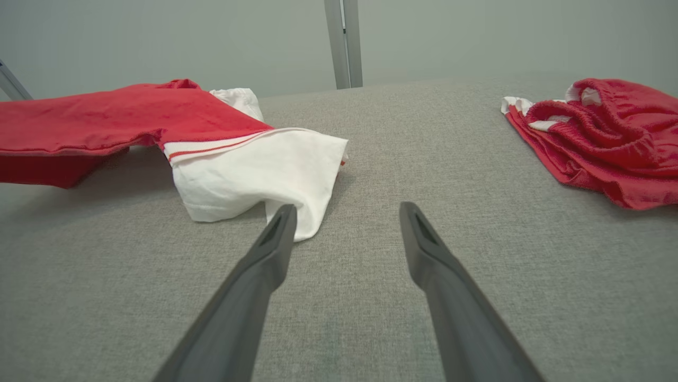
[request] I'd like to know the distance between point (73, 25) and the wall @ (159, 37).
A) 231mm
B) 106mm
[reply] A
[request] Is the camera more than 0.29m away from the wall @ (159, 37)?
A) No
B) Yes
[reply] B
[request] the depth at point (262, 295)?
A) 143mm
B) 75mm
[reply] B
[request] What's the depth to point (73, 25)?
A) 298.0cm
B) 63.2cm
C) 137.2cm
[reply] B
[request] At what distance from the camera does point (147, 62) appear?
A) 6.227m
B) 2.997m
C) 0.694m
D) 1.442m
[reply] C
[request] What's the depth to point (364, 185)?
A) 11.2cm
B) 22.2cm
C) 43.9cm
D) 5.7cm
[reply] B
